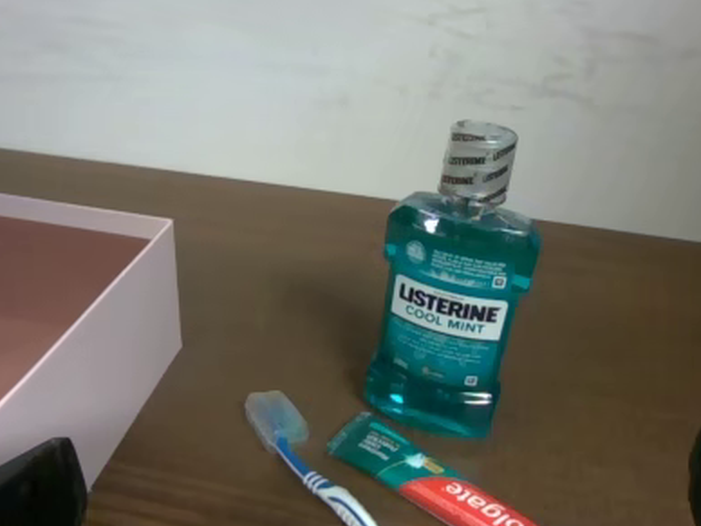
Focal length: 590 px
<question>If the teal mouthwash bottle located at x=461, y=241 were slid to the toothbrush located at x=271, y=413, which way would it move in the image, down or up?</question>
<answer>down</answer>
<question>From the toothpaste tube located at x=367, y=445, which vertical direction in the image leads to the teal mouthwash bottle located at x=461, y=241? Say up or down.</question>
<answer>up</answer>
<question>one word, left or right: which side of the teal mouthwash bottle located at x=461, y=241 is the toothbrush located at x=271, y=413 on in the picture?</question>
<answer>left</answer>
